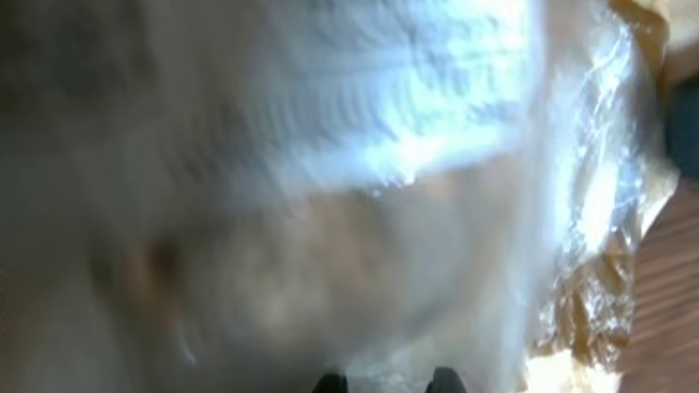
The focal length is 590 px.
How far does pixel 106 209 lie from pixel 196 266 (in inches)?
0.64

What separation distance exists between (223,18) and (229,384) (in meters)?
0.059

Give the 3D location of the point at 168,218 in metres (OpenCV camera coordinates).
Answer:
(-0.028, 0.003, 0.089)

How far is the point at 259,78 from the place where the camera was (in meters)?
0.088

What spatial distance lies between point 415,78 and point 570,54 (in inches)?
1.27

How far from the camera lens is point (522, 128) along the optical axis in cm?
10.8

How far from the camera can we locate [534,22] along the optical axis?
10.3 cm

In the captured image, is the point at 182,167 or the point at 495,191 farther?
the point at 495,191

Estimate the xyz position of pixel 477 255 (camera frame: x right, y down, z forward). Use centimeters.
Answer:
(2.4, 1.1, 11.1)

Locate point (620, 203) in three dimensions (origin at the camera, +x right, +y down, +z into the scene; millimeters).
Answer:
(57, 1, 122)

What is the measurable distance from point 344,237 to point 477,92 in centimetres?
3.5

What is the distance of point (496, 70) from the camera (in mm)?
103

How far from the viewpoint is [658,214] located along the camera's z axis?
0.434 feet

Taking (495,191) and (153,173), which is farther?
(495,191)

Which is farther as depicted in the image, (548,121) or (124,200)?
(548,121)

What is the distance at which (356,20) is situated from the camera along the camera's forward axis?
90 millimetres

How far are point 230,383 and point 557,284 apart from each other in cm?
7.0

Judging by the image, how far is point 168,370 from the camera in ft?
0.309

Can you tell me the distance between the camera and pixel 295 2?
0.086 meters

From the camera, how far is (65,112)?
80 mm
